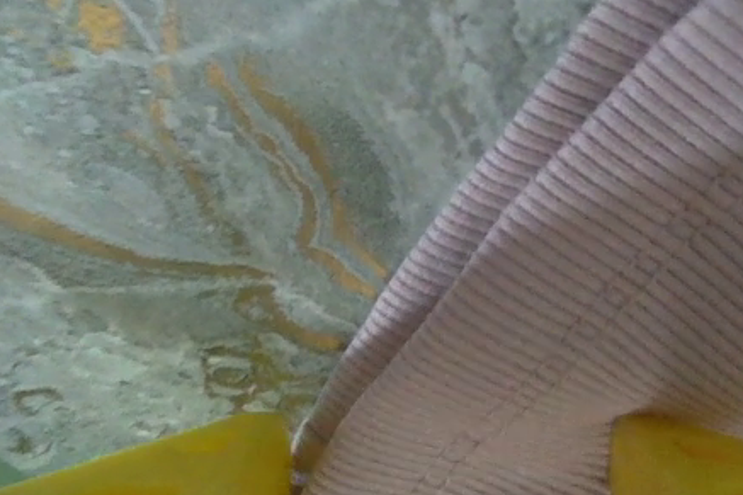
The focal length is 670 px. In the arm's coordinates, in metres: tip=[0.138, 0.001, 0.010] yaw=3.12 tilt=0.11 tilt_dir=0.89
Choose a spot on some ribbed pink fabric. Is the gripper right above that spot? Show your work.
Ribbed pink fabric: at (716, 227)
Going straight down, the gripper lands at: (449, 449)
Gap right in the image: about 0.029 m
Gap up in the image: about 0.040 m
Image right, in the arm's axes = (cos(yaw), sin(yaw)) = (cos(3.12), sin(3.12)) = (-1.000, 0.022)
Image up, in the arm's axes = (-sin(yaw), cos(yaw)) = (-0.022, -1.000)
Move = gap right * image right + gap up * image up = 0.029 * (-1.000, 0.022) + 0.040 * (-0.022, -1.000) = (-0.030, -0.039) m
Goal = tip + move = (0.138, 0.001) + (-0.030, -0.039) = (0.108, -0.038) m
Distance to move = sqrt((-0.030)^2 + (-0.039)^2) = 0.049 m
Lined up (within 0.02 m)? 0.049 >= 0.02, so no
